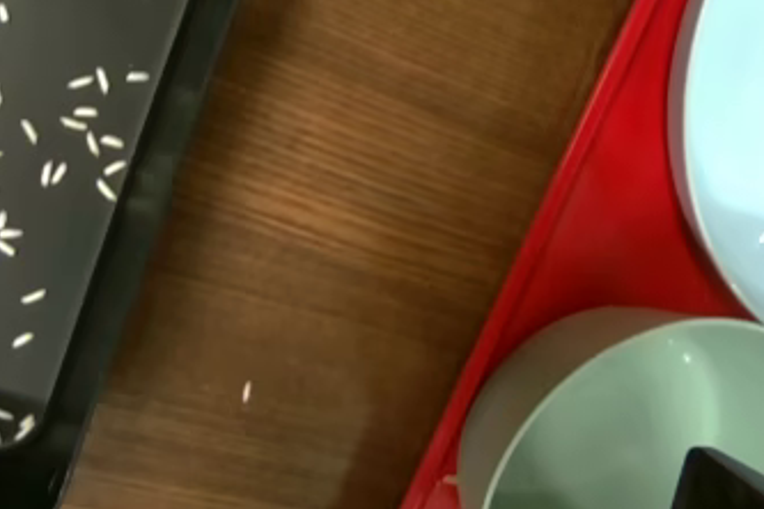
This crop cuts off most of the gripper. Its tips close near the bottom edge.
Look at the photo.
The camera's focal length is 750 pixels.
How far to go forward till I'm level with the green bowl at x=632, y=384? 12.8 cm
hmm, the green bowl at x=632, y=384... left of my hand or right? right
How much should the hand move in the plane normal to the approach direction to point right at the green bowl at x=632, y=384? 10.4 cm right; 8.4 cm down
